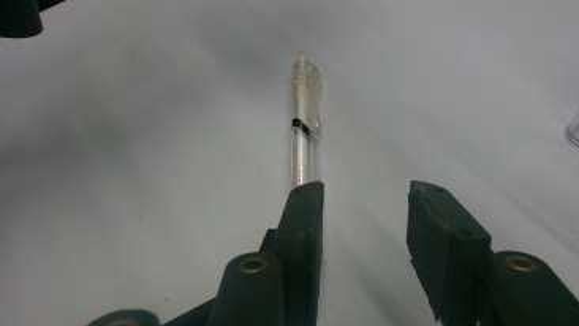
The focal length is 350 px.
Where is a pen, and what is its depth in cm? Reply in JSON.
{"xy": [306, 128], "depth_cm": 17.7}
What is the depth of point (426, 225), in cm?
8.3
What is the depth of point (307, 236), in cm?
7.2
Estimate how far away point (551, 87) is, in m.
0.173
